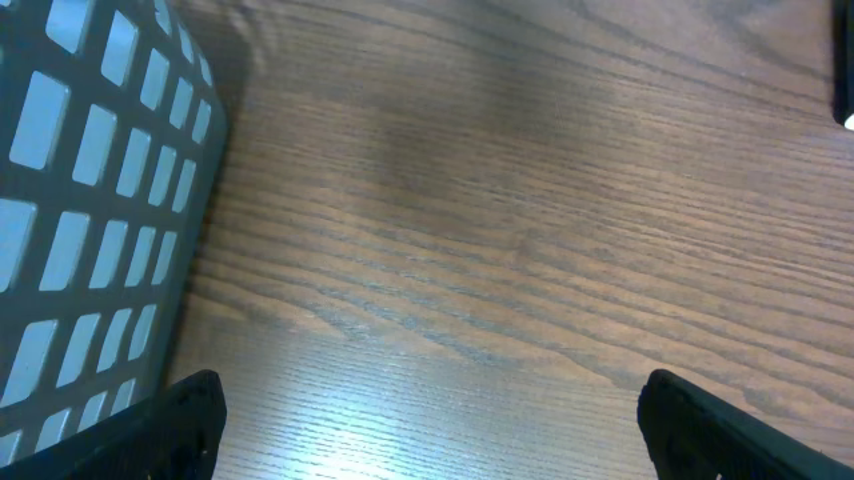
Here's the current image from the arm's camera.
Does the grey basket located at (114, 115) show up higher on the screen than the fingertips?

yes

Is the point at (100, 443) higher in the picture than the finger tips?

no

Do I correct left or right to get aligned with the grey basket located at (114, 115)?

left

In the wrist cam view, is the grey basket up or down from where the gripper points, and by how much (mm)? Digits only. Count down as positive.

-46

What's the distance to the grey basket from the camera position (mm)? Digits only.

149

